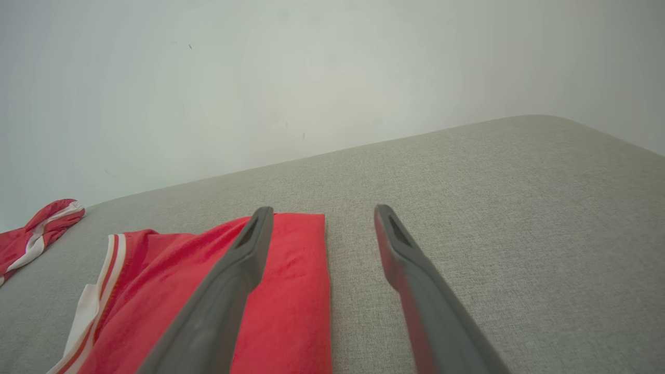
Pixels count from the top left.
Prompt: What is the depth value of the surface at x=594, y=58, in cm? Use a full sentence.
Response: From where the picture was taken, the surface at x=594, y=58 is about 50.5cm away.

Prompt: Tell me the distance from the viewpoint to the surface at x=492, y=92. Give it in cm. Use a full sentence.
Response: From where the picture was taken, the surface at x=492, y=92 is about 55.3cm away.

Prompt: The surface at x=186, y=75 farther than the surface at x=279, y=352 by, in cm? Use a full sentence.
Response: Subtracting the depth of the surface at x=279, y=352 from that of the surface at x=186, y=75 gives 40.3cm.

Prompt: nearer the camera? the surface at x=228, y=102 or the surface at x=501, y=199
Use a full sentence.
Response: For the surface at x=228, y=102 versus the surface at x=501, y=199, closer to the camera is the surface at x=501, y=199.

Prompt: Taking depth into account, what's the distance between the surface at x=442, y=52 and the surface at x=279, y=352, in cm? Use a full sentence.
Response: The surface at x=442, y=52 and the surface at x=279, y=352 are 60.8cm apart.

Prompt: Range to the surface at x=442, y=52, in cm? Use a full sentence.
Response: The image puts the surface at x=442, y=52 at a depth of 52.1cm.

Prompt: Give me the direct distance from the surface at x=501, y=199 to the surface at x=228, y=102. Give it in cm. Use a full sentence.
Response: Measured point to point, the surface at x=501, y=199 and the surface at x=228, y=102 are 58.7cm apart.

